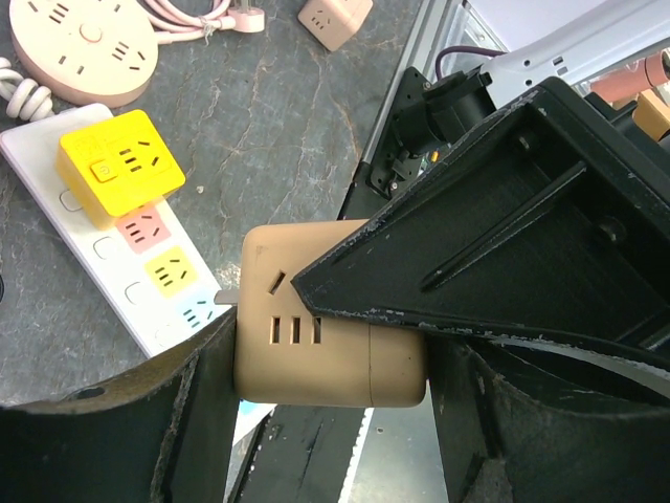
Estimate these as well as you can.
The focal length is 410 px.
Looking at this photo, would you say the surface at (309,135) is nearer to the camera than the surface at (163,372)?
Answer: no
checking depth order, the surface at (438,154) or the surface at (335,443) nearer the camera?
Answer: surface at (335,443)
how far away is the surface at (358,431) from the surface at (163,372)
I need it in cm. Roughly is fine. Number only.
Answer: 43
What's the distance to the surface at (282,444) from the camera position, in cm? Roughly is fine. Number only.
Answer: 41
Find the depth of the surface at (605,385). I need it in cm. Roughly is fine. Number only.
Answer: 10
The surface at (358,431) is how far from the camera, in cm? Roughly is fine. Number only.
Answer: 47
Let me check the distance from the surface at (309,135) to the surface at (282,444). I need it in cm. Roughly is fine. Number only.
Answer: 33
